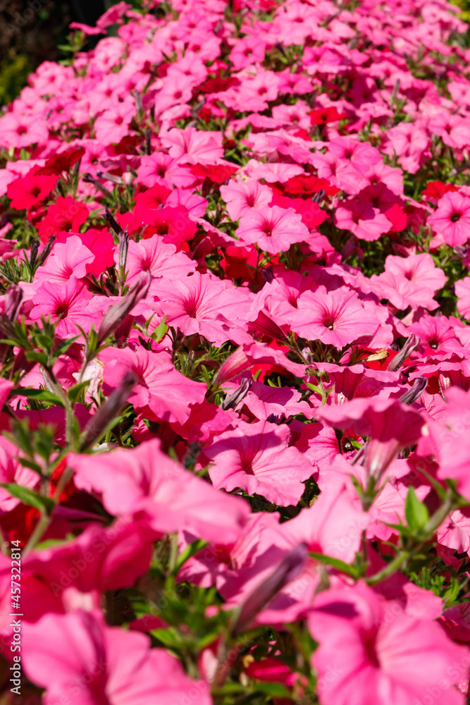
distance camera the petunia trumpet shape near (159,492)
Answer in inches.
About 11.0 in
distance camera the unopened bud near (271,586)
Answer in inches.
About 10.4 in
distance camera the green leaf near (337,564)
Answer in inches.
About 11.5 in
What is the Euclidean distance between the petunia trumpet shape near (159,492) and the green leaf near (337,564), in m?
About 0.078 m
